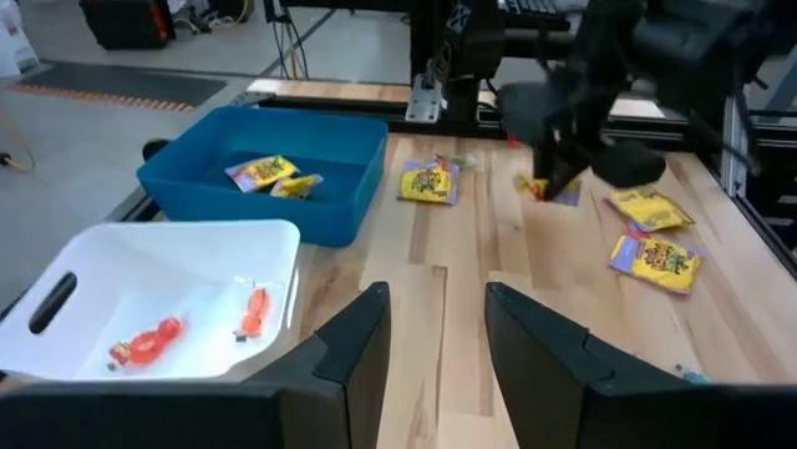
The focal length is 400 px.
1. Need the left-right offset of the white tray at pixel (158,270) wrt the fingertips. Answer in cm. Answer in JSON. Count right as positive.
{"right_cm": -24.5}
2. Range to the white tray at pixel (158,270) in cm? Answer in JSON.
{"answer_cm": 38.5}
